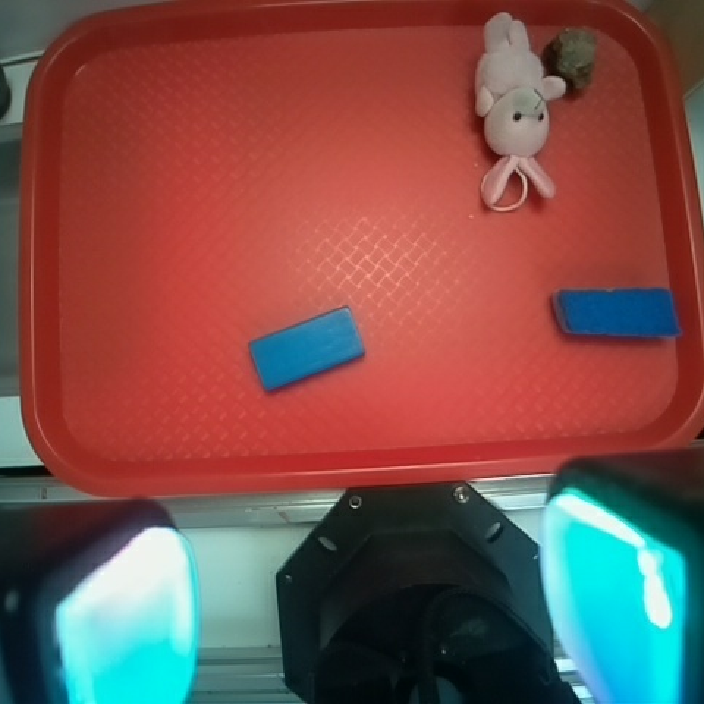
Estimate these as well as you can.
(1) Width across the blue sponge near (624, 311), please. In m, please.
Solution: 0.029 m.
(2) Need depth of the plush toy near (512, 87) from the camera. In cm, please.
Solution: 29.7 cm.
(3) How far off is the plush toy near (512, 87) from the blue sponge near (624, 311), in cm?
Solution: 15.8 cm.
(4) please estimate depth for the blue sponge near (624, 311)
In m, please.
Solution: 0.299 m.
